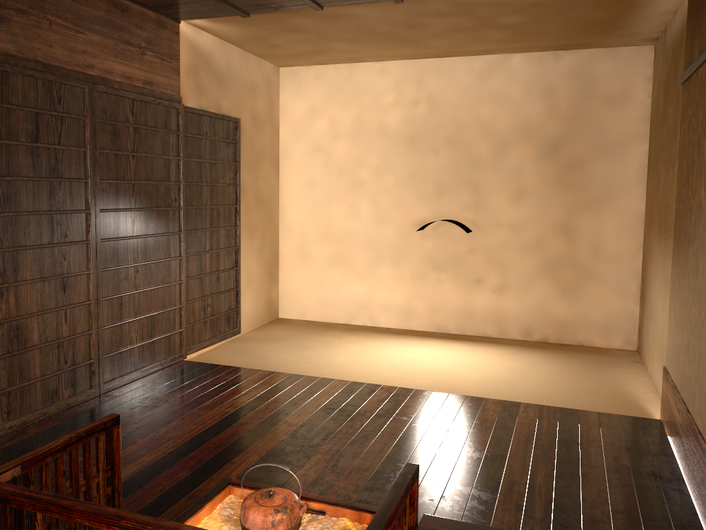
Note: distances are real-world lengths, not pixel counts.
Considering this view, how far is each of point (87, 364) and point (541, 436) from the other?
2.81 m

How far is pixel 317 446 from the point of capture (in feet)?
10.7

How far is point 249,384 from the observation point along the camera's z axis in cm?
427

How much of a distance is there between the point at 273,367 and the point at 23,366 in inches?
74.3

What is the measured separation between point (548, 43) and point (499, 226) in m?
1.65

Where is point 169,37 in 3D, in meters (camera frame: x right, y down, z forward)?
(-1.35, -1.55, 4.51)

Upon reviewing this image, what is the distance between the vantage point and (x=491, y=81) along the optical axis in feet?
18.5

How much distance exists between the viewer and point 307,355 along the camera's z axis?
5.18 meters

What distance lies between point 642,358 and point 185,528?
15.0ft

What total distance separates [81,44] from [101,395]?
2215mm

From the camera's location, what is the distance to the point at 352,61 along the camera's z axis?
6.03 m

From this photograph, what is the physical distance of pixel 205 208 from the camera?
5162 mm

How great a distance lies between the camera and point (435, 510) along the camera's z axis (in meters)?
2.61

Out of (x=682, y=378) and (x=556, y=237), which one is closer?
(x=682, y=378)

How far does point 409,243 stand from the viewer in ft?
19.8

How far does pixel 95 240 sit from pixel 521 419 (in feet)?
9.42

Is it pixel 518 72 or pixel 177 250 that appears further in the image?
pixel 518 72

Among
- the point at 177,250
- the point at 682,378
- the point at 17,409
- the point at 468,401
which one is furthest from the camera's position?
the point at 177,250

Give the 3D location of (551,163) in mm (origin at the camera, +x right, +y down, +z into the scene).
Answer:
(1800, -760, 5532)

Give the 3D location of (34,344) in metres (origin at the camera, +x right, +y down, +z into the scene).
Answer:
(-1.83, 0.55, 3.51)

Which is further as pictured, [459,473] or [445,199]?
[445,199]

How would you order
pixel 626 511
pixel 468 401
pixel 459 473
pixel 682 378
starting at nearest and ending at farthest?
pixel 626 511 < pixel 459 473 < pixel 682 378 < pixel 468 401

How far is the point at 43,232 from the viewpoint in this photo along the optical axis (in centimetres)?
353
